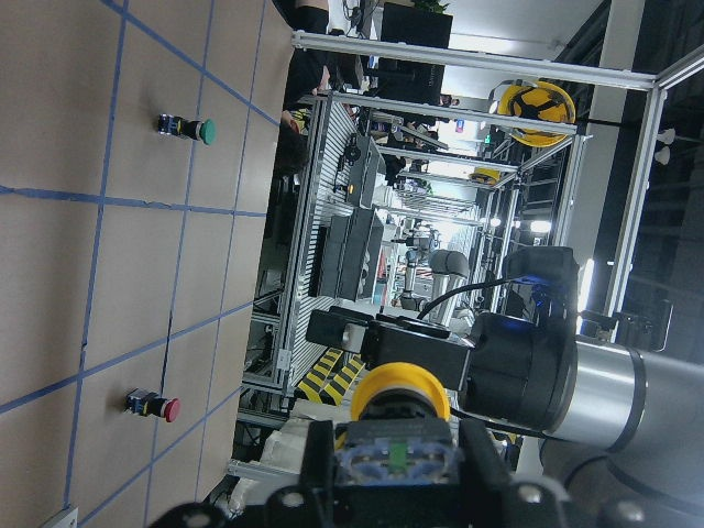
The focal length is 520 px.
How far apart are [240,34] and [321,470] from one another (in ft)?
3.366

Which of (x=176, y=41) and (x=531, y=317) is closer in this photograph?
(x=531, y=317)

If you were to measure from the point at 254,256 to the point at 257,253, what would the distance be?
2.9 centimetres

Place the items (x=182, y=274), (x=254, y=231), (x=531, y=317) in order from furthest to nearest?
(x=254, y=231) > (x=182, y=274) > (x=531, y=317)

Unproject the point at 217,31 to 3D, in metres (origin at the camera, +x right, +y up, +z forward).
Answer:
(-0.252, 0.408, 0.903)

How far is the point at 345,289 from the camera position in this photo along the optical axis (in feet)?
6.603

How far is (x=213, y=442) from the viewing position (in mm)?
1220

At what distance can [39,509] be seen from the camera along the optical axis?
0.631 meters

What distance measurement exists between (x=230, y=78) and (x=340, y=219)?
3.651ft

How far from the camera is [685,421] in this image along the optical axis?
1.103 ft

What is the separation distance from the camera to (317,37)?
1309mm

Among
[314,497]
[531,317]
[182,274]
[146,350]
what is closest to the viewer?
[314,497]

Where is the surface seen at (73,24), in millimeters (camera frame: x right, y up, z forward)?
(-319, 265, 568)

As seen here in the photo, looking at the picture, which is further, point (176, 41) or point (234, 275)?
point (234, 275)

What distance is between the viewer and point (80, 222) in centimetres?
63.4

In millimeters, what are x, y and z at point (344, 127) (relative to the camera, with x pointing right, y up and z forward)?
(-68, 581, 2190)

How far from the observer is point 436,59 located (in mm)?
1307

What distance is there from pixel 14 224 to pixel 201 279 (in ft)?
1.605

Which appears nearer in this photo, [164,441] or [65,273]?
[65,273]

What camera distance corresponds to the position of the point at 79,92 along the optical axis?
59.5cm

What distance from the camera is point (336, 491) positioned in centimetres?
13.0

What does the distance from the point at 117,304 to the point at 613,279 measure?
42.27 inches

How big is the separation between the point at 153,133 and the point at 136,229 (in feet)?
0.473
